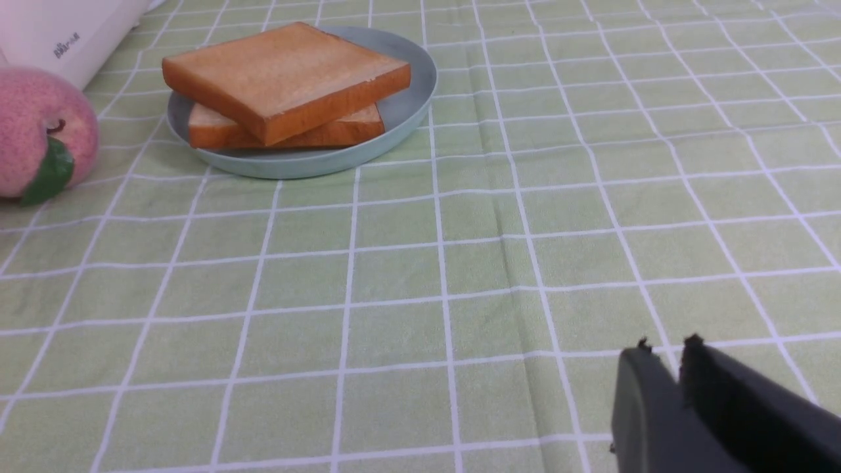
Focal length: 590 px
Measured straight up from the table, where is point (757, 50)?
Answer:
0.0 centimetres
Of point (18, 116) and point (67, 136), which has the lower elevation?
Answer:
point (67, 136)
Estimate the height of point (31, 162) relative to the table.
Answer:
3.9 centimetres
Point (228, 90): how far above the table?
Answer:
4.7 centimetres
